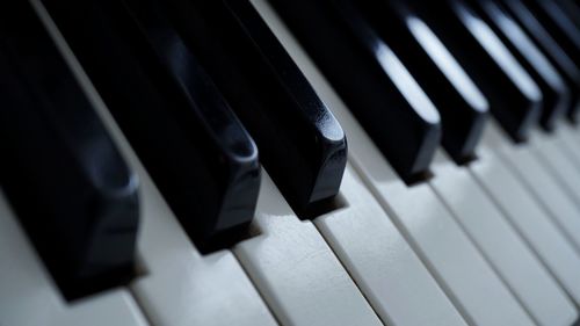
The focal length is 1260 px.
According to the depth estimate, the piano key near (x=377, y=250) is 0.314 m from the camera.
